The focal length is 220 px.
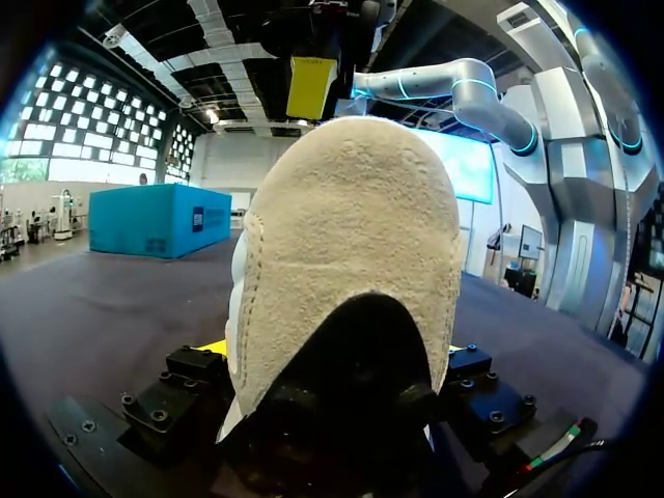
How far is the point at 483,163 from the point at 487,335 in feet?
7.076

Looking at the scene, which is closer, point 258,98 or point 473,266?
point 473,266

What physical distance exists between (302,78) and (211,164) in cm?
708.6

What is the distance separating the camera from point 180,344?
0.399 ft

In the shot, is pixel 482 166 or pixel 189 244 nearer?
pixel 189 244

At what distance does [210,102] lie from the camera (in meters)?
4.237

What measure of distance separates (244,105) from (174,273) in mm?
6248

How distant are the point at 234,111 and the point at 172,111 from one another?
6.434ft

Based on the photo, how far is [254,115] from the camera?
5.186 meters

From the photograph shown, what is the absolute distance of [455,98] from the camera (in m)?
0.359

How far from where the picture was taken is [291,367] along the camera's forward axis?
4.8 cm

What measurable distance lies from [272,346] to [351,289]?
0.080ft

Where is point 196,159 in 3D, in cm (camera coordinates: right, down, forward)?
(-414.4, -294.7, 543.5)

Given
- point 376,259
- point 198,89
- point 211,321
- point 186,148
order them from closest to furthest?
point 376,259 < point 211,321 < point 198,89 < point 186,148

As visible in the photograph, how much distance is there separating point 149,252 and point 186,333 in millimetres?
293

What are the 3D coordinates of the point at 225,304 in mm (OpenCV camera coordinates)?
(-107, 51, 202)

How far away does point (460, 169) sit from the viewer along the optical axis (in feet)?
5.516

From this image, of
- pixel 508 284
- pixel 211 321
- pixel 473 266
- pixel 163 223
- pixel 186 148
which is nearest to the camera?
pixel 211 321

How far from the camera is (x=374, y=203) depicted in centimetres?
5.3

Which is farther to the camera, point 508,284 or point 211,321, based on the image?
point 508,284

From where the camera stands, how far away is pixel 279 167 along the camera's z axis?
55 mm

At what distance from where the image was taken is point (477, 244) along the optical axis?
110.10 inches

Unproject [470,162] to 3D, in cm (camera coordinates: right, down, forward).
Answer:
(132.7, -86.8, 163.5)
